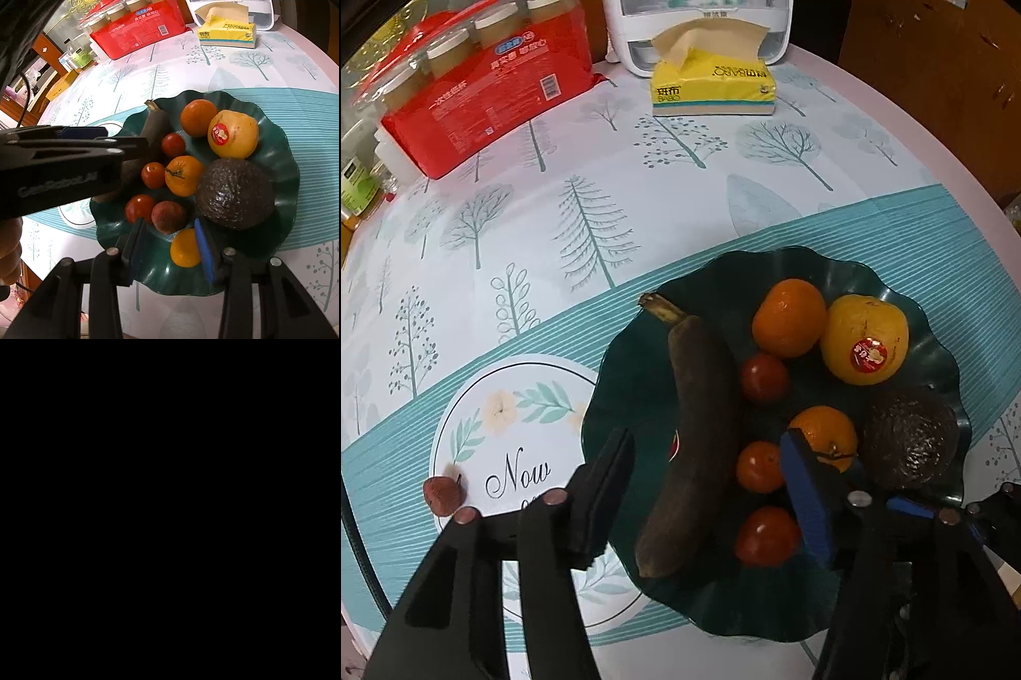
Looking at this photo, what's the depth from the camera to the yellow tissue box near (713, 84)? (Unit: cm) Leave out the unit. 25.4
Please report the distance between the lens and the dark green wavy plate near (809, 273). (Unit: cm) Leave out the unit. 18.9
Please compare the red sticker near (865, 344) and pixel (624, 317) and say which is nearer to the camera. red sticker near (865, 344)
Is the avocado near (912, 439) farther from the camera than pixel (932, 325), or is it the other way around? pixel (932, 325)
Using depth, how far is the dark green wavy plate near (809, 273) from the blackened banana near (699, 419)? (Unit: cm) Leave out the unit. 11.4
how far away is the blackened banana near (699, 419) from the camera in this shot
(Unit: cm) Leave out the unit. 15.3
